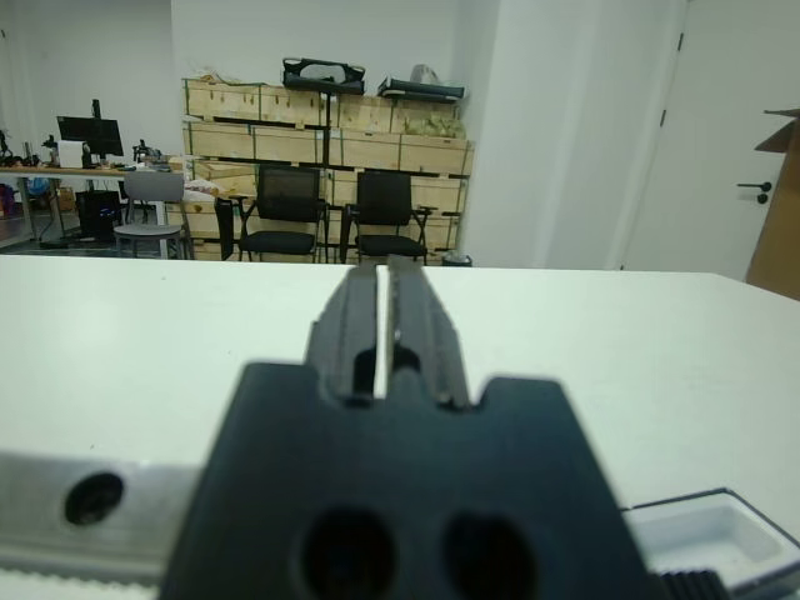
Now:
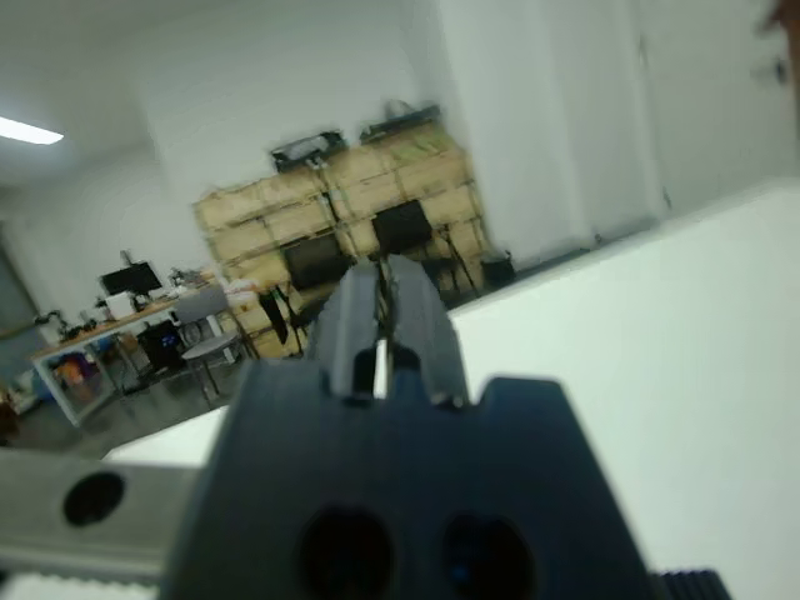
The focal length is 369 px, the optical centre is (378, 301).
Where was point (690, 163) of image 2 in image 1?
[655, 242]
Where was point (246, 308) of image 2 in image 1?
[200, 210]
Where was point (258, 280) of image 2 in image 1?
[223, 187]
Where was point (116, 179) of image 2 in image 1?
[113, 22]
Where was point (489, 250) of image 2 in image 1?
[454, 249]
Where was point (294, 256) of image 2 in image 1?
[268, 177]
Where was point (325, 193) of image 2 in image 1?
[323, 127]
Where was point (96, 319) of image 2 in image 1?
[40, 157]
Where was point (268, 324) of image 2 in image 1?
[216, 235]
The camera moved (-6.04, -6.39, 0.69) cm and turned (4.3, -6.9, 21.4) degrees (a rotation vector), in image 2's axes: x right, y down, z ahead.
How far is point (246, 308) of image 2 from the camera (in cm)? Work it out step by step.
Same point in image 1: (200, 210)
Lens distortion: small
With the camera's turn undone = (200, 210) rotated by (-4.3, 6.9, -21.4) degrees = (238, 301)
Parallax in x = 238 - 246 = -8 px, too small to triangulate
Depth by eye ≈ 261.6 cm
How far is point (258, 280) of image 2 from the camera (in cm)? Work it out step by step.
Same point in image 1: (223, 187)
Lens distortion: small
With the camera's turn undone = (223, 187) rotated by (-4.3, 6.9, -21.4) degrees = (250, 273)
Parallax in x = 250 - 258 = -8 px, too small to triangulate
Depth by eye ≈ 271.0 cm
